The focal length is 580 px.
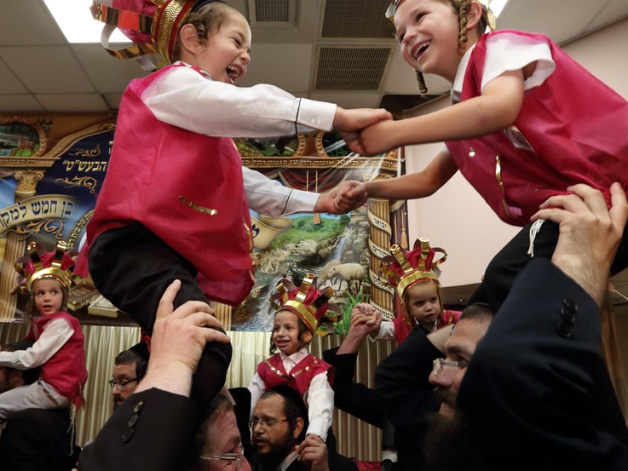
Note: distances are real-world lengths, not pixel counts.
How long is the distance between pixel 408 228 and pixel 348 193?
4.61m

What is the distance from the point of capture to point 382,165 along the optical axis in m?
6.27

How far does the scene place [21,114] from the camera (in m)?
6.56

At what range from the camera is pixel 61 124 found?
259 inches

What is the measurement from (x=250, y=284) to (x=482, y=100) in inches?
33.5

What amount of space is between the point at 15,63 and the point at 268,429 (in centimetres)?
494

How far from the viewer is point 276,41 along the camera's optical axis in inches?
221

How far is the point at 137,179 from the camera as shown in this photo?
1467mm

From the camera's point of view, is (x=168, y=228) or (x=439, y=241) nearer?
(x=168, y=228)

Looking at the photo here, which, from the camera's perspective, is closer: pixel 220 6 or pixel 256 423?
pixel 220 6

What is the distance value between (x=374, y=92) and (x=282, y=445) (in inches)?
177

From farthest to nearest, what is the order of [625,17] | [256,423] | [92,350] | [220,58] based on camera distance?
[92,350]
[625,17]
[256,423]
[220,58]

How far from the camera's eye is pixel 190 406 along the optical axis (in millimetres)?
851

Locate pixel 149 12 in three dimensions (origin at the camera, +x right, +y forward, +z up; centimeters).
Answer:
(-54, 184, 73)

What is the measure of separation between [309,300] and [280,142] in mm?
2641

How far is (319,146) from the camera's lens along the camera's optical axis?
6.47 m

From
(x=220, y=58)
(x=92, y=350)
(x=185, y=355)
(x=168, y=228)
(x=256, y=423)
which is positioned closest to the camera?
(x=185, y=355)

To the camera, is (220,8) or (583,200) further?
(220,8)

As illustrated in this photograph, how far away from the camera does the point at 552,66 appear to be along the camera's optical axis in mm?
1381

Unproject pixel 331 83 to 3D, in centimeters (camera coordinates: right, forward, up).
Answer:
(17, 626, 164)

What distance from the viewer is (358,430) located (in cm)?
738

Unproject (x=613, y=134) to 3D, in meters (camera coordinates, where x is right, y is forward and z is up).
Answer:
(0.66, 1.35, 0.22)

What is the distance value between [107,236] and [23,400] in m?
2.92
